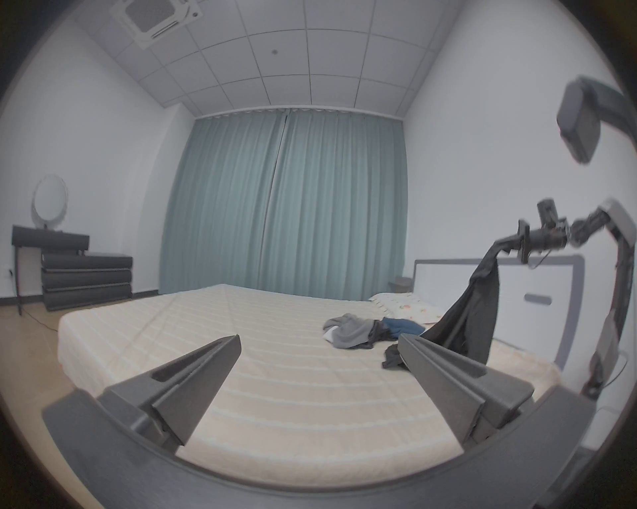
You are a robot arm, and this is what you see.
Q: Determine whether the spot at pixel (401, 233) or the spot at pixel (448, 297) is closer to the camera.
A: the spot at pixel (448, 297)
Q: Is the spot at pixel (314, 249) nearer than 90 cm to the camera or not?
A: no
Q: Tell me which of the spot at pixel (442, 266) and the spot at pixel (390, 357) is more distant from the lens.
A: the spot at pixel (442, 266)
Q: In this picture, how far from the camera is the spot at pixel (399, 282)?
A: ~180.8 cm
